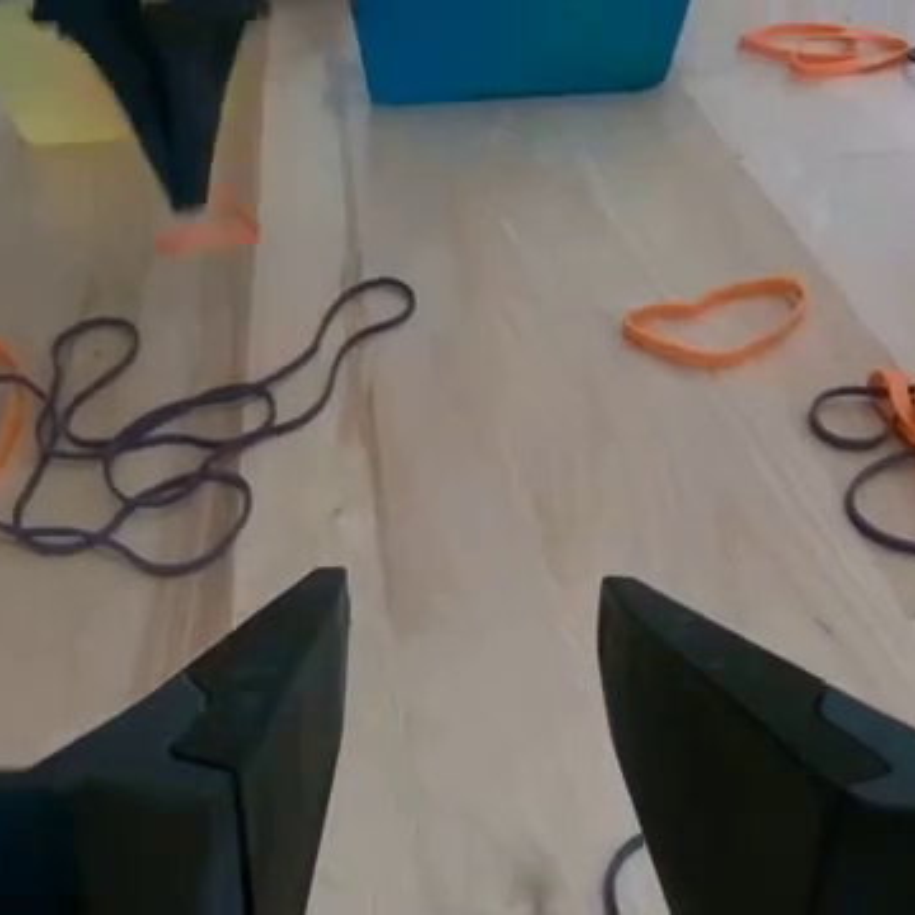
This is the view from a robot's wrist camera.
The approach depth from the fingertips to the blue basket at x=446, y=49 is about 385 mm.
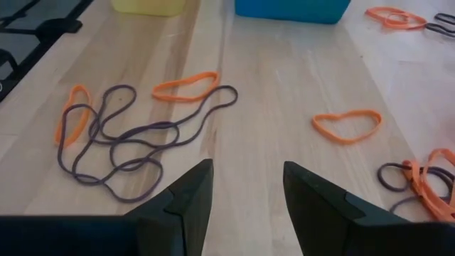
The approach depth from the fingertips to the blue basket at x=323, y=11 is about 288 mm.
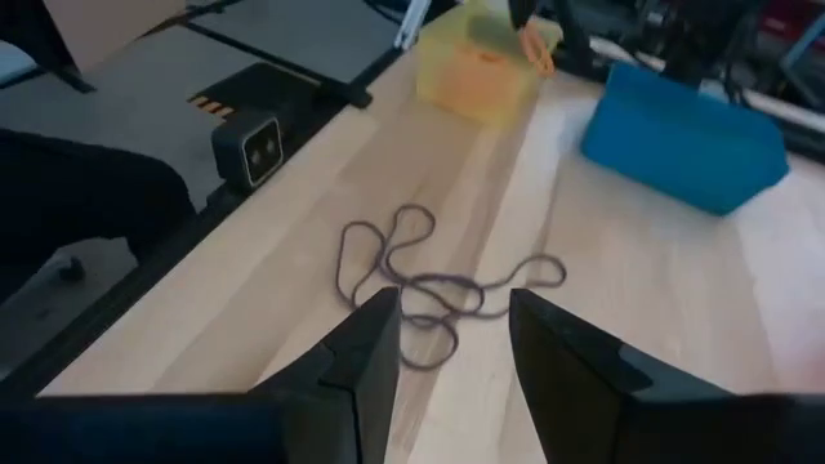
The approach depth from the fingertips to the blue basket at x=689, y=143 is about 307 mm.
